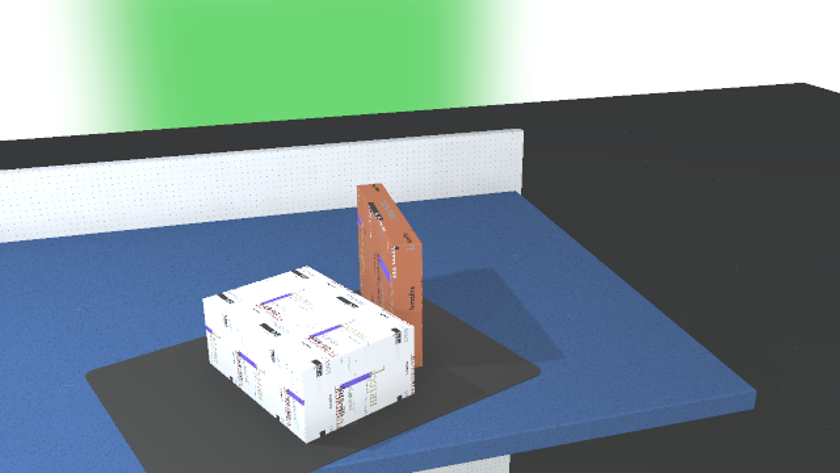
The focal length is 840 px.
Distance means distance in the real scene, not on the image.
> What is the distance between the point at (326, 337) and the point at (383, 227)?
~7 in
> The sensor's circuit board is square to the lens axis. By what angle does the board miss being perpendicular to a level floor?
~22 degrees
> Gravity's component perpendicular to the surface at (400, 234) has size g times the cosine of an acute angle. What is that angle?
~0 degrees
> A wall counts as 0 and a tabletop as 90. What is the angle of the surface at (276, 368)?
~0 degrees
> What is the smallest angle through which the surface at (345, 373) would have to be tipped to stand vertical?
~0 degrees
